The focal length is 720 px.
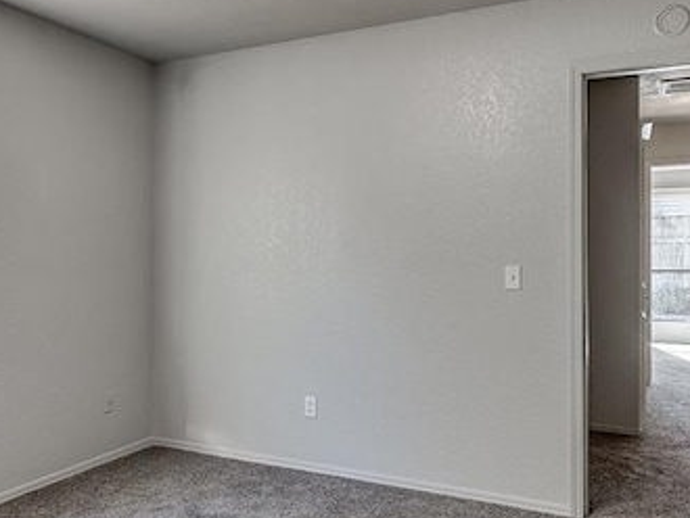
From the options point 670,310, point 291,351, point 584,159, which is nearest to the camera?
point 584,159

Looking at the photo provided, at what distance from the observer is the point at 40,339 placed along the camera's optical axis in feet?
11.8

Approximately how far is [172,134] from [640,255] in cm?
329

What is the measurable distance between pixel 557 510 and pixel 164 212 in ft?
8.96

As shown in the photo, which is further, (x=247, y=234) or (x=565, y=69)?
(x=247, y=234)

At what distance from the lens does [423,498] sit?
3686mm

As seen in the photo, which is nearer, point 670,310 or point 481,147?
point 481,147

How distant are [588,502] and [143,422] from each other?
100.0 inches

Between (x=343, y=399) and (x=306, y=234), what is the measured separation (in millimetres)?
929

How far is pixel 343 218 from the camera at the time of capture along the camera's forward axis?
156 inches

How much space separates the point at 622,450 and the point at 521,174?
213 cm

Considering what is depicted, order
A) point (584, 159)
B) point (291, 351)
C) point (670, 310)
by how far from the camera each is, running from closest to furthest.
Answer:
point (584, 159) → point (291, 351) → point (670, 310)

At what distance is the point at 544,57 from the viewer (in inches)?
139

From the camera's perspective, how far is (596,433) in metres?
5.18

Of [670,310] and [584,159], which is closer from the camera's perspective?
[584,159]

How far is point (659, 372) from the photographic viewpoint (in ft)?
24.9

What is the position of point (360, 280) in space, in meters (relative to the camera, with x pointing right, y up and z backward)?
(0.07, -0.11, -3.93)

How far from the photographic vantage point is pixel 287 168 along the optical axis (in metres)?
4.09

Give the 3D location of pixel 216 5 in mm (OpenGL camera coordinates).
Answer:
(-630, 1239, -3425)

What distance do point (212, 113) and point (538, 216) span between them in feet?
6.51

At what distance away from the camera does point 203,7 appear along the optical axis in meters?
3.44

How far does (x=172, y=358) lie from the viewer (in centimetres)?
445

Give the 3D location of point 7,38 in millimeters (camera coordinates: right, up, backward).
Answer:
(-1660, 1087, -3341)
